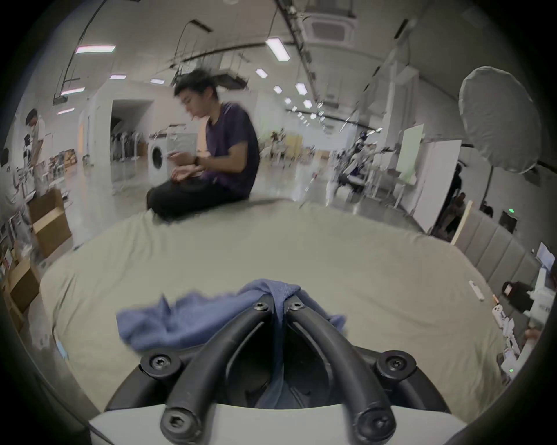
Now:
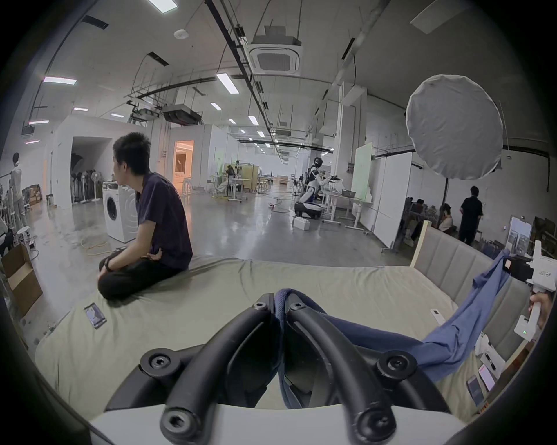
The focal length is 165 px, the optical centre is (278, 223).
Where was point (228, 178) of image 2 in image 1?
[272, 144]
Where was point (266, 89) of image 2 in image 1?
[315, 60]
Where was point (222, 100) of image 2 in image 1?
[270, 68]
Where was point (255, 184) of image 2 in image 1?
[298, 154]
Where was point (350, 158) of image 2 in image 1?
[397, 139]
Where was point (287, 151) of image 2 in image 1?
[332, 125]
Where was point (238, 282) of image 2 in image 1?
[300, 216]
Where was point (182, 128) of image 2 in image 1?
[227, 92]
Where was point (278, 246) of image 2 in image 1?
hidden
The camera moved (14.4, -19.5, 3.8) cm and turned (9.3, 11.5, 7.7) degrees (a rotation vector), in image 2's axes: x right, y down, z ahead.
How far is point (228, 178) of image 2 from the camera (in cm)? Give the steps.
Match in image 1: (272, 144)
Lens distortion: too large to triangulate
Estimated depth ≈ 588.1 cm
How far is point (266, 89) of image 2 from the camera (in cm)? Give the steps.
Match in image 1: (315, 60)
Lens distortion: too large to triangulate
Estimated depth ≈ 533.3 cm
